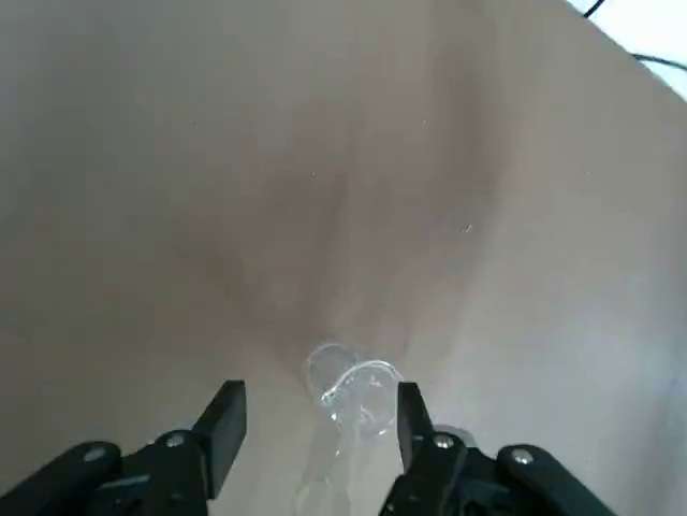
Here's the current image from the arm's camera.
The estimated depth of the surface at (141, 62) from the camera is 9.1 inches.
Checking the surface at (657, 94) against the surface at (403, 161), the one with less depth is the surface at (403, 161).
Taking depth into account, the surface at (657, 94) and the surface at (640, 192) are 3.7 inches apart.
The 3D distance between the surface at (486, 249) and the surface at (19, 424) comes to 12.8 inches.
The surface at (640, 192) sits 15.6 inches from the camera.
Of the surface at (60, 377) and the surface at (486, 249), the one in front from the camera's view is the surface at (60, 377).
